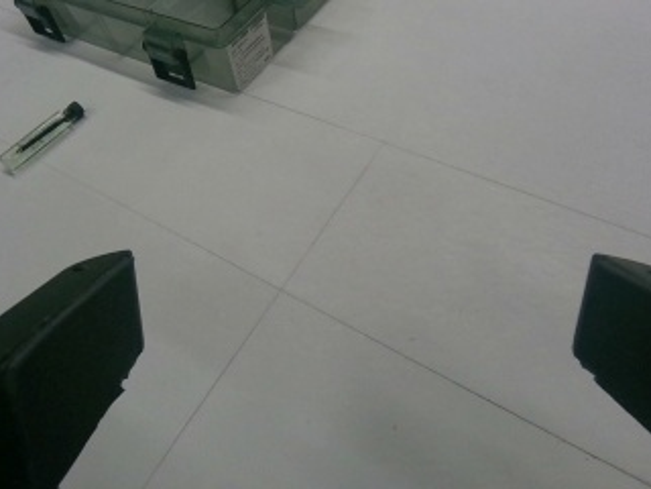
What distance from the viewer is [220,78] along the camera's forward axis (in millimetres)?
242

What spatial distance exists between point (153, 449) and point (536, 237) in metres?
0.172

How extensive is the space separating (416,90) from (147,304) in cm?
17.5

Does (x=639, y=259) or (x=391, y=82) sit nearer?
(x=639, y=259)

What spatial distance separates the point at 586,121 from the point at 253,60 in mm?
176

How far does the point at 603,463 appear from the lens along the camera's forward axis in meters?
0.144

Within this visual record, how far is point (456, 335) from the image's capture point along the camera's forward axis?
169mm

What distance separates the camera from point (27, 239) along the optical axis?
0.210m

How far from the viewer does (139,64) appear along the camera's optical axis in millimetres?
274

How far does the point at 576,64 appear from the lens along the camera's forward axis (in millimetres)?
242

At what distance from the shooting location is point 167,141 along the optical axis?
0.237m

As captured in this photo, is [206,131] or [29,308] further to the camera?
[206,131]

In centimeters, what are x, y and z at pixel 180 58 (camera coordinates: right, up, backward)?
(-7.8, 9.9, -23.2)

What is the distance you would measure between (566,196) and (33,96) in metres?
0.305

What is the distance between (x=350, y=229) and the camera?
198 mm

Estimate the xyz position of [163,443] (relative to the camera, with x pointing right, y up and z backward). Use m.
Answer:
(-0.059, -0.072, -0.157)

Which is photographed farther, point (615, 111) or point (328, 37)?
point (328, 37)
